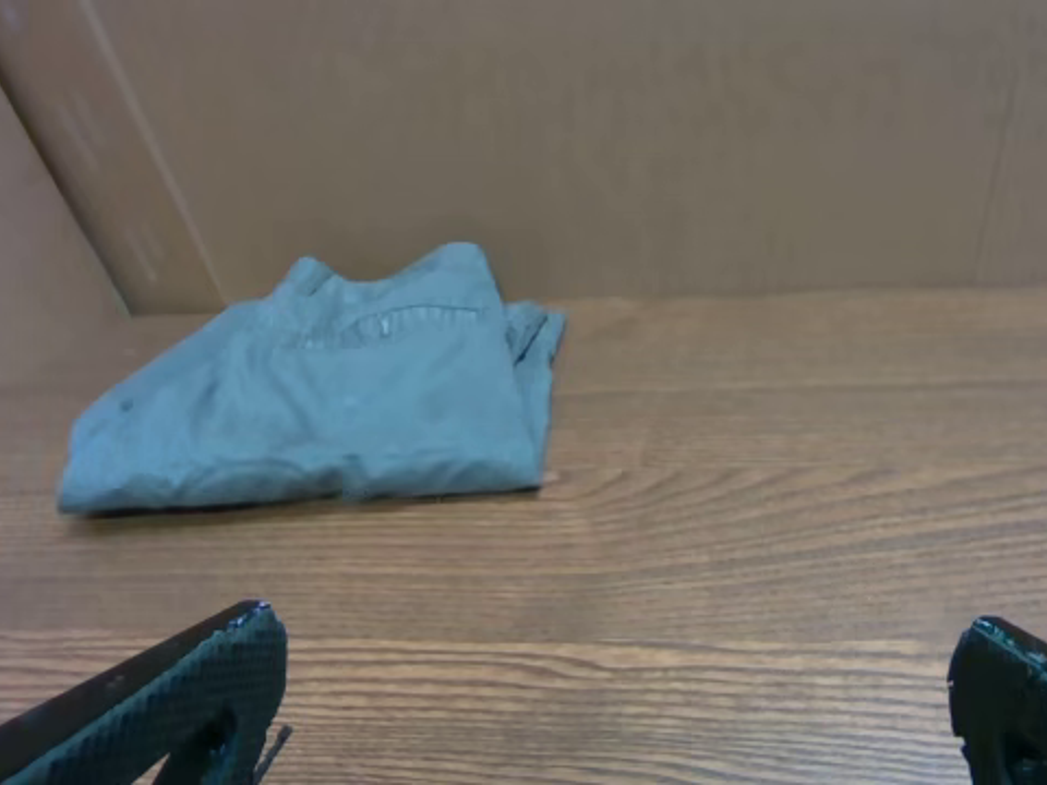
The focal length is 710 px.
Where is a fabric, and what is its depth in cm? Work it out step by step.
Pixel: (356, 391)
Endpoints: (116, 387), (550, 364)
Apparent size = sqrt((550 - 116)^2 + (387 - 364)^2) = 435 px
True size: about 27.7 cm
Distance = focal length * true size / apparent size = 710 * 27.7 / 435 = 45.2 cm
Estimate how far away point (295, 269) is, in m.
0.565
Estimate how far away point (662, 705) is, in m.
0.273
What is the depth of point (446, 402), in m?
0.420
